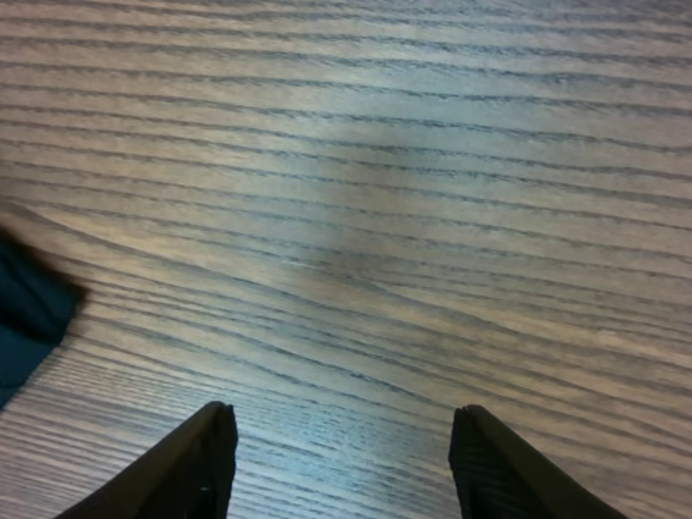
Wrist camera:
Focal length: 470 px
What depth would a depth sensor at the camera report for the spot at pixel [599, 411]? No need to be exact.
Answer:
18 cm
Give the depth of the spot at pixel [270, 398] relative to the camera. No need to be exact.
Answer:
18 cm
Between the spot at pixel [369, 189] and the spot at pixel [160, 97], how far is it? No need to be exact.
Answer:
8 cm
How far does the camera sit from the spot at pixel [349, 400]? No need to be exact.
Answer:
18 cm
